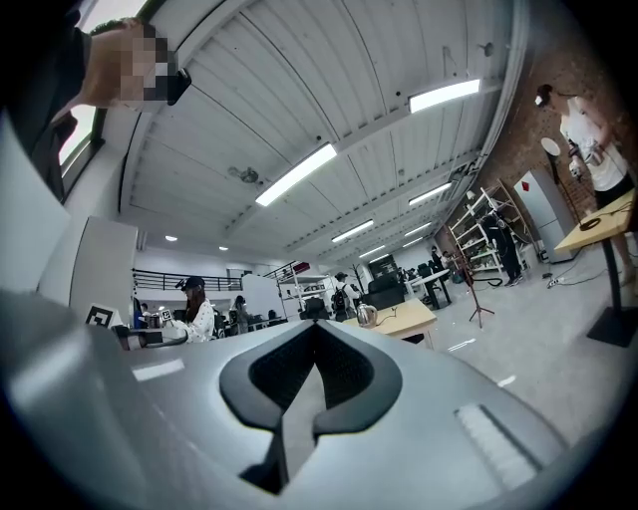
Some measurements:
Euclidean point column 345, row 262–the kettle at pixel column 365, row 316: 11.1 ft.
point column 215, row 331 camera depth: 2.5 ft.
